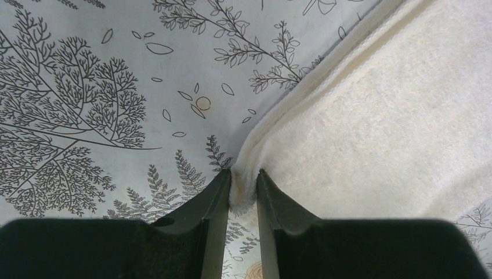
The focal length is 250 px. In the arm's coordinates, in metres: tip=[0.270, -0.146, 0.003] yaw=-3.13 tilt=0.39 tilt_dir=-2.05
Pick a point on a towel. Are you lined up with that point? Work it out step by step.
Towel: at (369, 145)
Where the gripper would land: (242, 174)
Offset right in the image ≈ 0.074 m
Offset up in the image ≈ 0.017 m
Image right, in the arm's axes = (cos(yaw), sin(yaw)) = (cos(-3.13), sin(-3.13)) = (-1.000, -0.012)
Image up, in the arm's axes = (-sin(yaw), cos(yaw)) = (0.012, -1.000)
Move = offset right × image right + offset up × image up = 0.074 × (-1.000, -0.012) + 0.017 × (0.012, -1.000) = (-0.074, -0.018) m
Target = tip + move = (0.270, -0.146) + (-0.074, -0.018) = (0.196, -0.164) m
Length of the move = √((-0.074)² + (-0.018)²) = 0.076 m
Lined up (within 0.02 m)? 0.076 ≥ 0.02, so no
